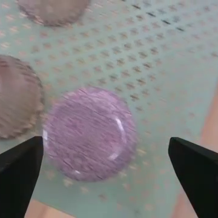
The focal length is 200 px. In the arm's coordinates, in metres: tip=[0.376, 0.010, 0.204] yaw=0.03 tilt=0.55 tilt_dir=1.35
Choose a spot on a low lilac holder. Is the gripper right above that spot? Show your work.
Low lilac holder: at (89, 133)
Spot straight below the gripper: (102, 145)
Error right in the image ≈ -0.009 m
Error up in the image ≈ 0.007 m
Image right, in the arm's axes = (cos(yaw), sin(yaw)) = (cos(0.03), sin(0.03)) = (1.000, 0.030)
Image up, in the arm's axes = (-sin(yaw), cos(yaw)) = (-0.030, 1.000)
Move = error right · image right + error up · image up = -0.009 · (1.000, 0.030) + 0.007 · (-0.030, 1.000) = (-0.009, 0.007) m
New position = tip + move = (0.376, 0.010) + (-0.009, 0.007) = (0.367, 0.017) m
Distance to move = √((-0.009)² + 0.007²) = 0.011 m
Lined up (within 0.02 m)? 0.011 < 0.02, so yes
